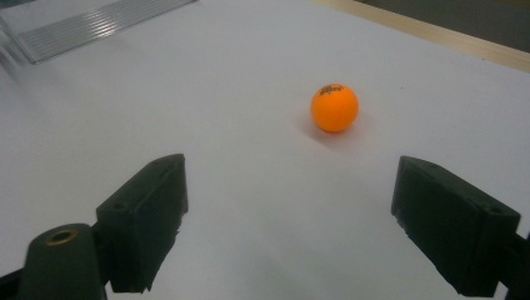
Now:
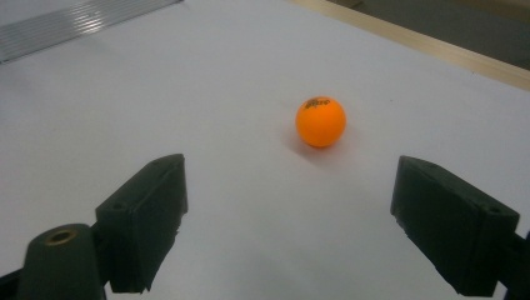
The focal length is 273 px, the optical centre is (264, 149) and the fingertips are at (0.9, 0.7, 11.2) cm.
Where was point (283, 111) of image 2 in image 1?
[297, 100]
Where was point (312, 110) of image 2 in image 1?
[326, 96]
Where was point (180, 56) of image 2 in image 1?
[198, 52]
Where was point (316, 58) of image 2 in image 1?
[329, 49]
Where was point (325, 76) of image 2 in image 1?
[337, 66]
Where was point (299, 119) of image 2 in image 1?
[314, 105]
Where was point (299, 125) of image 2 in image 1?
[313, 111]
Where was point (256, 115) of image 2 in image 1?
[272, 104]
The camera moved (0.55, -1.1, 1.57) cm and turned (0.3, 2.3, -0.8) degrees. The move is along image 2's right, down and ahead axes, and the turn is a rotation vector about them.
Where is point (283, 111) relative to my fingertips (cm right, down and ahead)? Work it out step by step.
Match in image 1: (297, 100)
Lens distortion: small
Without the rotation = (297, 100) rotated by (-0.3, -2.3, 0.8) degrees = (287, 102)
Parallax in y = 102 - 111 = -9 px, too small to triangulate
Depth by eye ≈ 26.1 cm
Right of the camera = (x - centre x) × depth / focal length = (283 - 264) × 26.1 / 273 = 1.8 cm
Down from the camera = (y - centre y) × depth / focal length = (111 - 149) × 26.1 / 273 = -3.6 cm
Offset = (right, down, depth) - fingertips = (1.8, -3.6, 26.1) - (0.9, 0.7, 11.2) = (0.9, -4.3, 14.9) cm
Between the fingers? no
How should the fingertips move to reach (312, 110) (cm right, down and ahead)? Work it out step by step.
Match in image 1: (326, 96)
Lens distortion: small
Without the rotation = (326, 96) rotated by (-0.3, -2.3, 0.8) degrees = (315, 99)
Parallax in y = 99 - 110 = -11 px
Pixels from centre = 99 - 149 = -50 px
Depth = (focal length × move down - pixels from centre × move ahead) / parallax = (273 × (-1.1) - (-50) × 1.57) / (-11) = (-300.3 - (-78.5)) / (-11) = -221.8 / (-11) = 20.2 cm
Right of the camera = (x - centre x) × depth / focal length = (312 - 264) × 20.2 / 273 = 3.6 cm
Down from the camera = (y - centre y) × depth / focal length = (110 - 149) × 20.2 / 273 = -2.9 cm
Offset = (right, down, depth) - fingertips = (3.6, -2.9, 20.2) - (0.9, 0.7, 11.2) = (2.7, -3.6, 9.0) cm
Between the fingers? no
